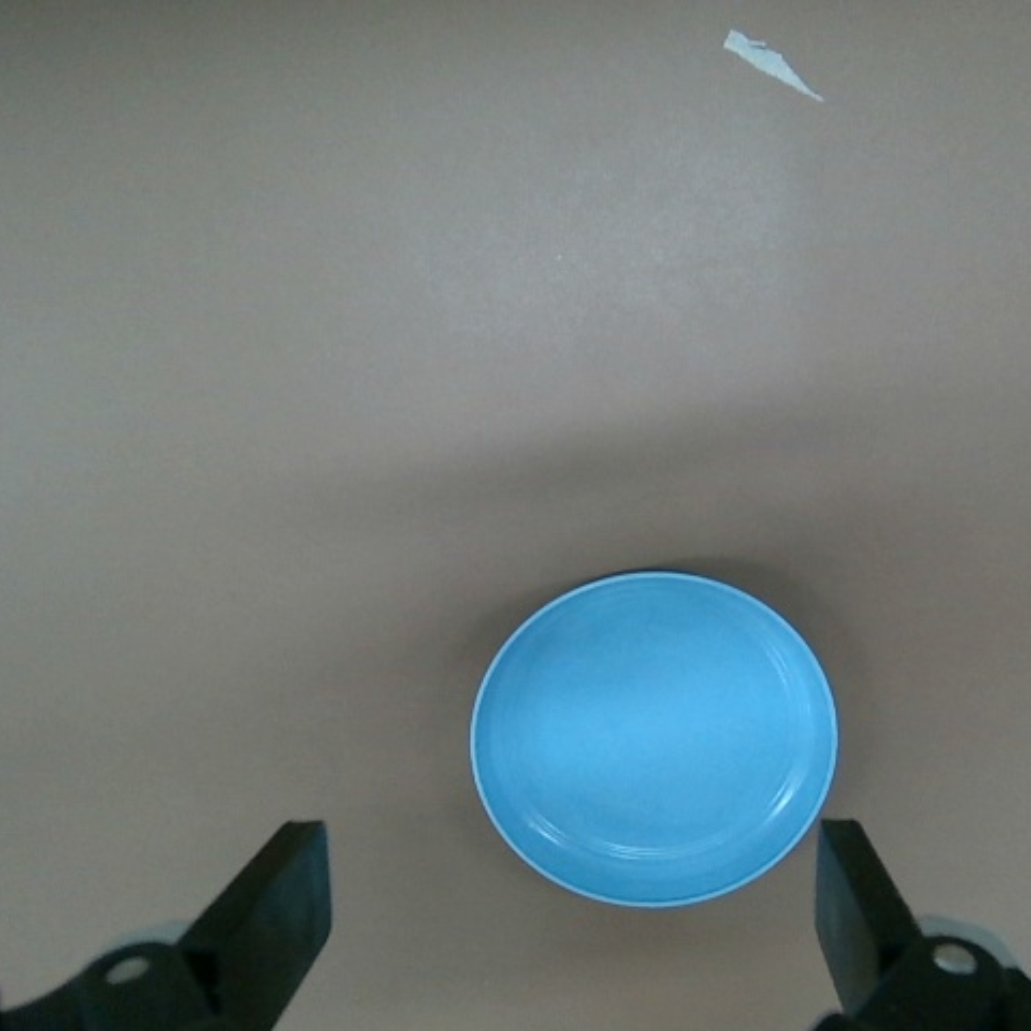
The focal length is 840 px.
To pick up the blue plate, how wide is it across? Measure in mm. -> 199 millimeters
